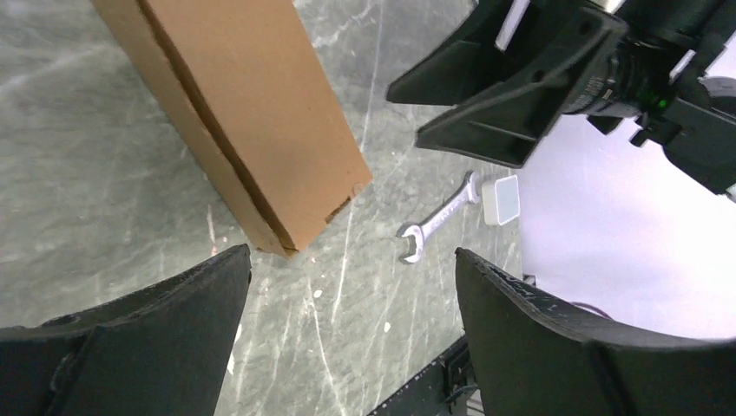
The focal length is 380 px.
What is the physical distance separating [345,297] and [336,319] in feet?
0.070

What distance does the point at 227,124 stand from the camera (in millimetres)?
202

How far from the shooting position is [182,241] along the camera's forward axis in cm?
23.1

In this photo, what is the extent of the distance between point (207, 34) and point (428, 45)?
33.5cm

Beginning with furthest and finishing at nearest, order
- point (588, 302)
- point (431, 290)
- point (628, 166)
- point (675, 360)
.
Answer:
point (588, 302)
point (628, 166)
point (431, 290)
point (675, 360)

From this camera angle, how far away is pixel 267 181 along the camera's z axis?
0.219m

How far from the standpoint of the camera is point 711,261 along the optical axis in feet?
1.906

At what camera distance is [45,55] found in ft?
0.599

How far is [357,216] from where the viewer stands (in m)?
0.355

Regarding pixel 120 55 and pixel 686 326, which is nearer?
pixel 120 55

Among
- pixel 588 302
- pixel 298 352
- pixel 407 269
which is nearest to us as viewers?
pixel 298 352

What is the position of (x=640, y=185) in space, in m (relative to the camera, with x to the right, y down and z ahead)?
(0.461, -0.041, 0.624)

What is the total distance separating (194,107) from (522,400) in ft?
0.654

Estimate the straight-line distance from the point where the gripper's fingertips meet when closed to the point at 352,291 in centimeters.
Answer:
20.7

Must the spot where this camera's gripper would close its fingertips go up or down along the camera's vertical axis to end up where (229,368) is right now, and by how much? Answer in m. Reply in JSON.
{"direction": "down", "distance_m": 0.090}

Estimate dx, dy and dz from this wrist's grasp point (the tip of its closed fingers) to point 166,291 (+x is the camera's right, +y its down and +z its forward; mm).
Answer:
(-45, 3, -54)

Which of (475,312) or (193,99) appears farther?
(193,99)

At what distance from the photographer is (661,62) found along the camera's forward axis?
274 mm

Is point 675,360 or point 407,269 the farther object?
point 407,269

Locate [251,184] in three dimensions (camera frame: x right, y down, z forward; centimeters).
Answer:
(-6.7, -1.5, 21.6)

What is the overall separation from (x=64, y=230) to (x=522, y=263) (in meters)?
0.694

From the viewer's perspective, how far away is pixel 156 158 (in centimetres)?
22.0

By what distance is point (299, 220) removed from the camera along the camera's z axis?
235mm

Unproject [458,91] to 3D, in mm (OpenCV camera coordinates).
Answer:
(72, -94, 294)

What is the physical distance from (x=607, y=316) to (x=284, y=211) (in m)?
0.701

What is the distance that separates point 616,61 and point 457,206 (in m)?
0.267

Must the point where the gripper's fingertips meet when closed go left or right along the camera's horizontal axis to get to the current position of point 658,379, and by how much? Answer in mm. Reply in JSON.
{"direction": "right", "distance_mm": 44}
